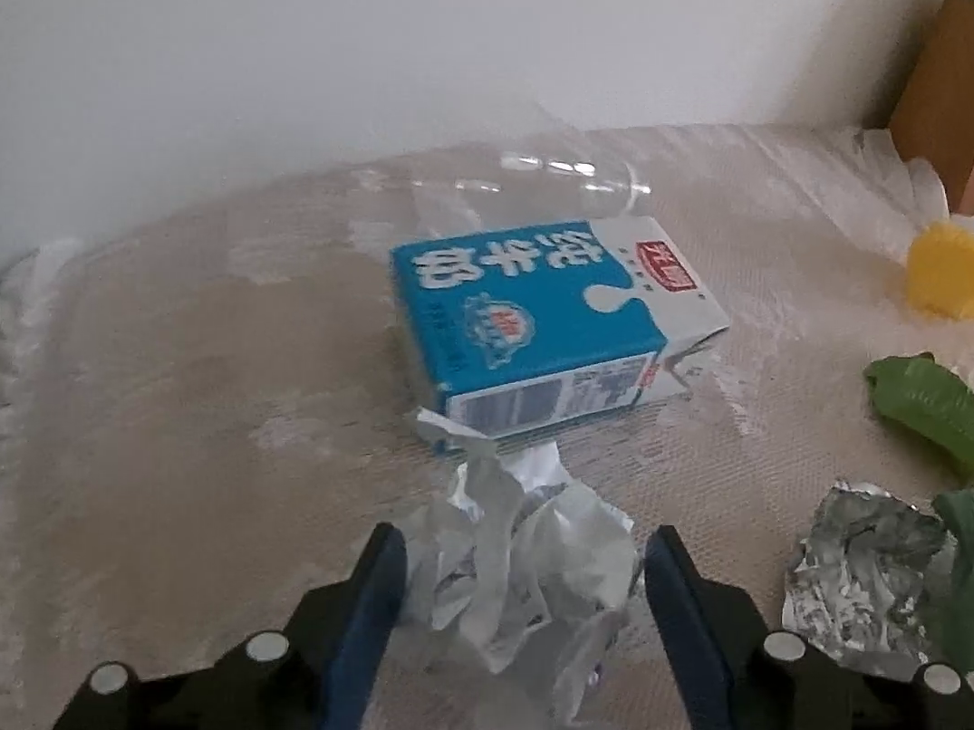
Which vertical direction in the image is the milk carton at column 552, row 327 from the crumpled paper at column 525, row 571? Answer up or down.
Up
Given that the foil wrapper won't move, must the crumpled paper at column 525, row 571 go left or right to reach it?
Right
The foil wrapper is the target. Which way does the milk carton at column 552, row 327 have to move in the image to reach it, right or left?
Right
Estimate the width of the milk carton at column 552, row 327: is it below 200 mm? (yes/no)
Yes
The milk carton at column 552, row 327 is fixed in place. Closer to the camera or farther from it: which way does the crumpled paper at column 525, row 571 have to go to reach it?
Farther
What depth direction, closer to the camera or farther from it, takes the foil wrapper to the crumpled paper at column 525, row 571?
Closer
